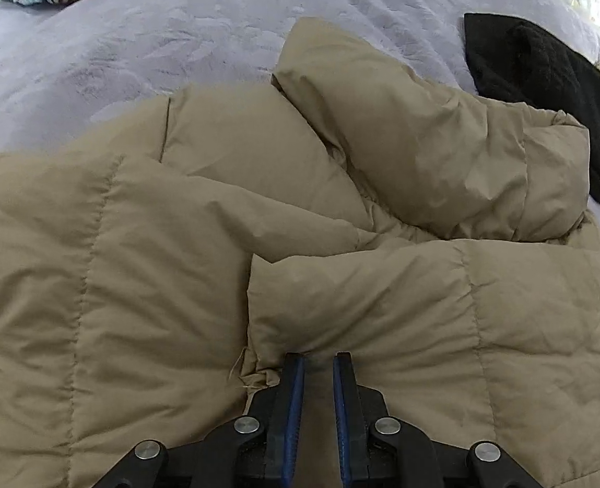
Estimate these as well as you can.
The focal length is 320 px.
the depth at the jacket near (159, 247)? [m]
0.097 m
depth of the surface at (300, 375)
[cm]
9.5 cm
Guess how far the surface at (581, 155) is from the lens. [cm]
16.4 cm
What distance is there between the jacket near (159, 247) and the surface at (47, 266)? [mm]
41 mm
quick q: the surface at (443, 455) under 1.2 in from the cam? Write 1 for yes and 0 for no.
0
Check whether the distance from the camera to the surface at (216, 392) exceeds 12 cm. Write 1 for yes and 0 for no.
0
